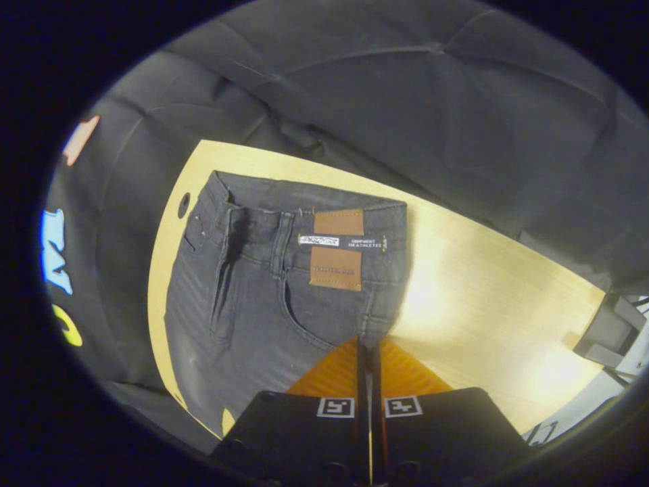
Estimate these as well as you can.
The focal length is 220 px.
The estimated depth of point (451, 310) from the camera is 127mm.
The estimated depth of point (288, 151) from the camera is 837mm.
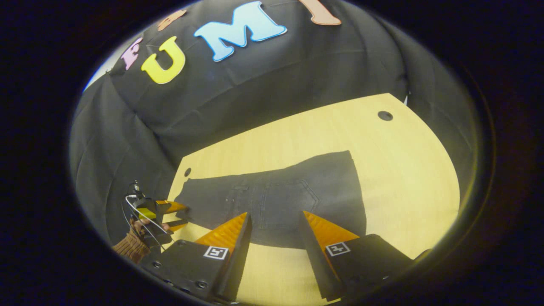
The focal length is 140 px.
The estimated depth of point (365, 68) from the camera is 372mm.
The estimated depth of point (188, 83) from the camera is 513mm.
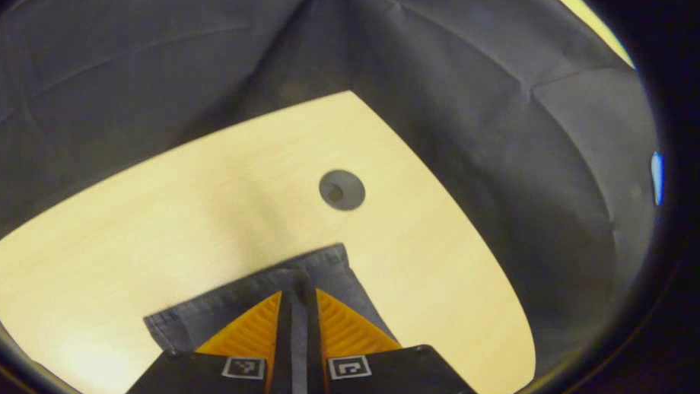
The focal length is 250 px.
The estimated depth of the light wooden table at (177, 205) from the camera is 180mm.
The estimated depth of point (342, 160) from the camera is 262mm.
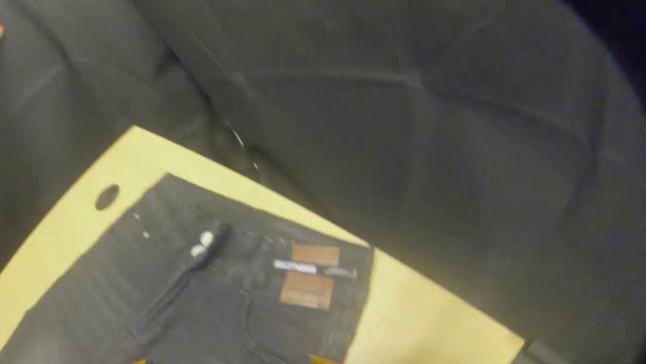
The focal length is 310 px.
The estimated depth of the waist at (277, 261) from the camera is 268mm.
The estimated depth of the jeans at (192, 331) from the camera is 223mm.
